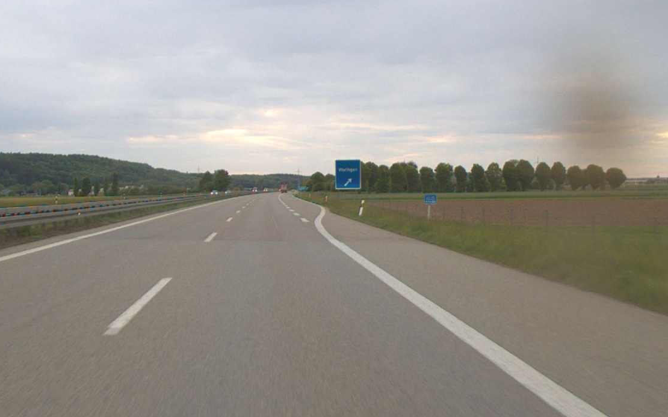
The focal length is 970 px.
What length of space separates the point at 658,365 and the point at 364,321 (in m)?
3.64

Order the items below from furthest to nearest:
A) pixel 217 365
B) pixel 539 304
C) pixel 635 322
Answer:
pixel 539 304
pixel 635 322
pixel 217 365

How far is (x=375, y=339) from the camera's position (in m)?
10.1

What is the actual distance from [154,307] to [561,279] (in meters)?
8.18

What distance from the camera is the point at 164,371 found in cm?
811

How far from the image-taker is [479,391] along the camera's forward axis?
7.62 m

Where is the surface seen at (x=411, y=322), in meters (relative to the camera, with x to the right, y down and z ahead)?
(0.90, 1.27, 11.46)

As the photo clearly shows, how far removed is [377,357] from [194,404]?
241 cm

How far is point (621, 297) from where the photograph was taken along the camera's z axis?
1456 centimetres

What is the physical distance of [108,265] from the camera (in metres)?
19.0

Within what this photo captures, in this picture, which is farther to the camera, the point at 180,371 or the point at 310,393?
the point at 180,371

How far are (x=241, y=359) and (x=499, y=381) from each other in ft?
7.58

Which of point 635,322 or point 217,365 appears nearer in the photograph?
point 217,365

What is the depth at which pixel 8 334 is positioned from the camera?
32.4 ft

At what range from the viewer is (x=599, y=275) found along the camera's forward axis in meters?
16.5

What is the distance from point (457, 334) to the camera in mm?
10351

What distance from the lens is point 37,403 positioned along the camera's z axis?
6780mm

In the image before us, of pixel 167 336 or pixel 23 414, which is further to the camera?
pixel 167 336

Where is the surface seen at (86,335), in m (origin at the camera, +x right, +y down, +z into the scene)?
(-2.54, 1.25, 9.91)

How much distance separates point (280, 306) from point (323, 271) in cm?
547

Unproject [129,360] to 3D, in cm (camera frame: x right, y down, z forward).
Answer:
(-181, 128, 854)

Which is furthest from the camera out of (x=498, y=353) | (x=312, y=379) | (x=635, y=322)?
(x=635, y=322)

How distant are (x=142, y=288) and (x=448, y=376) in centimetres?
787
